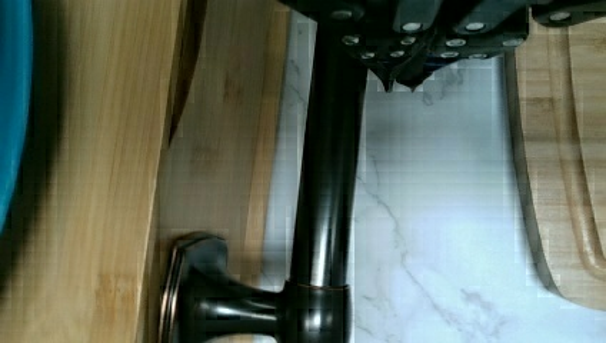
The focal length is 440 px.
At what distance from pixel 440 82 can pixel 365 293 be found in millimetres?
115

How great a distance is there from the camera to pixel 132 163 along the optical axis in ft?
0.380

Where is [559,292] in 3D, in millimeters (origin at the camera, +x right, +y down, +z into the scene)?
(116, 59, 206)

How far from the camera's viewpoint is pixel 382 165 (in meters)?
0.227

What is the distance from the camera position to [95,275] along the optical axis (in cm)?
11.7

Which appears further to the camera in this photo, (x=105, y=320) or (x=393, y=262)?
(x=393, y=262)

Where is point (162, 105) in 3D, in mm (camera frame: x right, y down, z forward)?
(-38, -16, 115)

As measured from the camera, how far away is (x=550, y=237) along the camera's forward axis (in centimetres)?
20.5

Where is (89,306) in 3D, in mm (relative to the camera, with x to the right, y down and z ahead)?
(-58, 37, 117)

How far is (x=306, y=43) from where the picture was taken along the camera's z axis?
0.235 meters

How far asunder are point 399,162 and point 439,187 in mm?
24

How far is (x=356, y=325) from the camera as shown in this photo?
0.229 m

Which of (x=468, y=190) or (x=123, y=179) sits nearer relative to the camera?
(x=123, y=179)

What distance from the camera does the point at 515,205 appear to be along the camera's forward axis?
21.5 cm

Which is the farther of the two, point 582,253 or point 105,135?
point 582,253

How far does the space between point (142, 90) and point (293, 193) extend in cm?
12.6

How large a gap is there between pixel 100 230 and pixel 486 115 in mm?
180

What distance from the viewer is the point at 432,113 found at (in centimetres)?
22.3

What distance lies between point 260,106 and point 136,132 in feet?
0.356

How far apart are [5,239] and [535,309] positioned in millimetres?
218

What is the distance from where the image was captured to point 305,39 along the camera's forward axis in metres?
0.235
